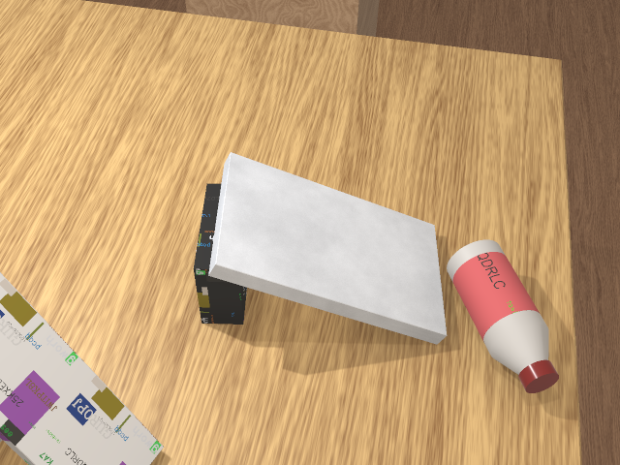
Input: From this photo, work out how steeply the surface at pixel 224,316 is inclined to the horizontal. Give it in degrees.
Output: 90
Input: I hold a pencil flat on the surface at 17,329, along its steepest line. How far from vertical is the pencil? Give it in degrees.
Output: 41
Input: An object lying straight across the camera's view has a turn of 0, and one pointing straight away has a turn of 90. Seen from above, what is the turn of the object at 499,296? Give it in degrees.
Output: 74
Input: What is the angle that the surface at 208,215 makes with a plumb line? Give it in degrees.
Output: 90
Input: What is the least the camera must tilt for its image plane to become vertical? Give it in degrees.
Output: 49
